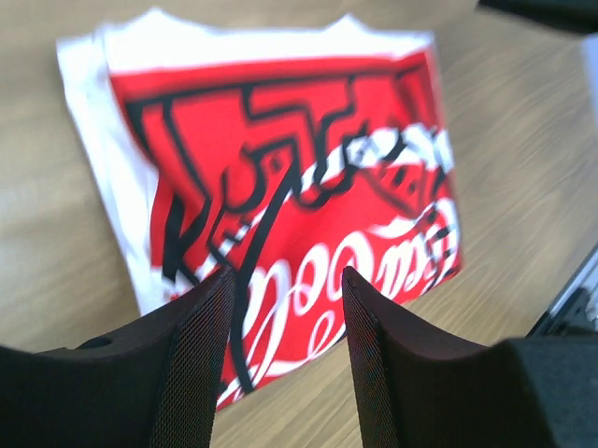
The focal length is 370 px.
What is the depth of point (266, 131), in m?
0.220
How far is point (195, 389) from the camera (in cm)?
9.3
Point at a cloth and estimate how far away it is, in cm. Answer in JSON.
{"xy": [283, 156], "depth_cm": 22.4}
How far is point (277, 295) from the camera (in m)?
0.211
